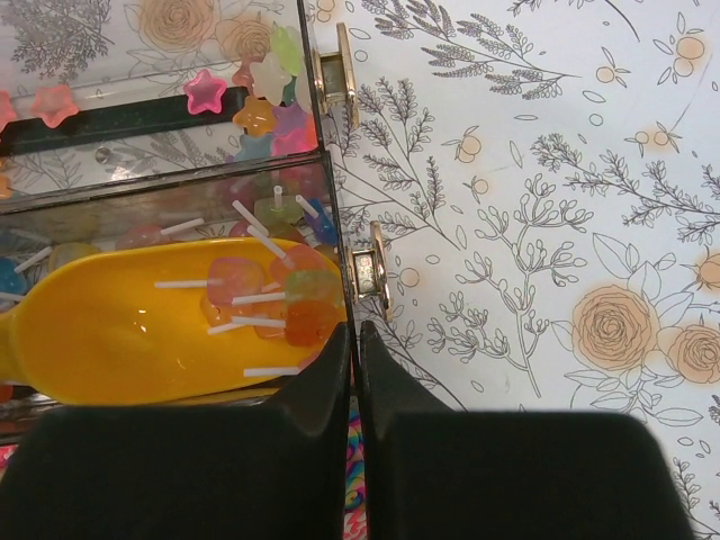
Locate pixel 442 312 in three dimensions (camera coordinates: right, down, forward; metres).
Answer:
(0.038, 0.017, 0.206)

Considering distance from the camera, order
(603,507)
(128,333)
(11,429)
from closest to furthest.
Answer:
(603,507) < (128,333) < (11,429)

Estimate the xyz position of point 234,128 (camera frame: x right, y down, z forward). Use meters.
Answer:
(-0.061, -0.071, 0.214)

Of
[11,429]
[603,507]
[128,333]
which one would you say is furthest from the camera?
[11,429]

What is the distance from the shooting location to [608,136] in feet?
0.682

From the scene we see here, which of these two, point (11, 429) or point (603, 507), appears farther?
point (11, 429)

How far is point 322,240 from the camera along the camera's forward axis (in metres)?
0.184

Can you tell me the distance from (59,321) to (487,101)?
0.205m

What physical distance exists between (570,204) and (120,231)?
0.211 meters

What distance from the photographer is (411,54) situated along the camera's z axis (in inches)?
8.42

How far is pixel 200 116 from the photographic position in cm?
21.4

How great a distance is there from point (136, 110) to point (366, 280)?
0.502 ft

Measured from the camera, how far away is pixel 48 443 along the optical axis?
3.3 centimetres

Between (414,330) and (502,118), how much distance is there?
109 millimetres

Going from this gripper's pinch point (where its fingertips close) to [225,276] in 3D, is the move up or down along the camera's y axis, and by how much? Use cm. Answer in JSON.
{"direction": "up", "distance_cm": 1.9}

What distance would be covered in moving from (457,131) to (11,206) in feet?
0.699

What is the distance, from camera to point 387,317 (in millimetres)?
186

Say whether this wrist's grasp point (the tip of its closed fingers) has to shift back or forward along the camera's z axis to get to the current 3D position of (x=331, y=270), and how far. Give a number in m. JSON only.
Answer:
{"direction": "forward", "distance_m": 0.022}

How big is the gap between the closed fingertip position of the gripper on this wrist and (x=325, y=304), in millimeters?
25

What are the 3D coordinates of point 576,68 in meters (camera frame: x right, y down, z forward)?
(0.104, -0.100, 0.211)

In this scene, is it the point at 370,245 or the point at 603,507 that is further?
the point at 370,245

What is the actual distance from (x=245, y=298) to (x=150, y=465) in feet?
0.484

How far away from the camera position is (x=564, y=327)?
8.00 inches

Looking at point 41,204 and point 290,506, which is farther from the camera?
point 41,204

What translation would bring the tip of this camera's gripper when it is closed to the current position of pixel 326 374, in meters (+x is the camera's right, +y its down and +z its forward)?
(-0.006, 0.003, -0.052)

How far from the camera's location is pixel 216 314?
0.583ft

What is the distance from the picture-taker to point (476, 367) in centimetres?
20.4
